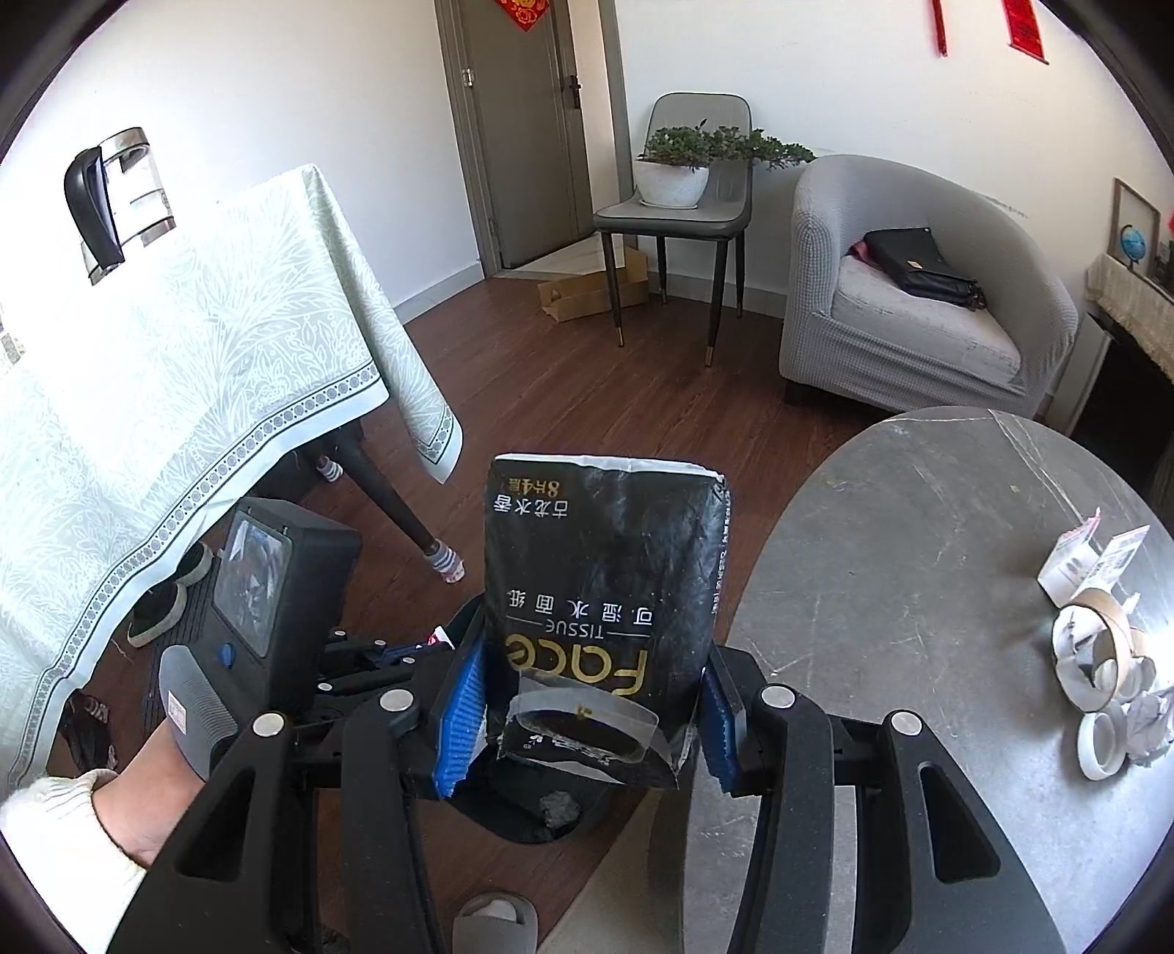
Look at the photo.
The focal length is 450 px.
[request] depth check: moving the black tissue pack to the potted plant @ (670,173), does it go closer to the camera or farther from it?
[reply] Farther
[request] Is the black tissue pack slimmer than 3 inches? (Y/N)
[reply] Y
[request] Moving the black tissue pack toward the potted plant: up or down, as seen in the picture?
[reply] Up
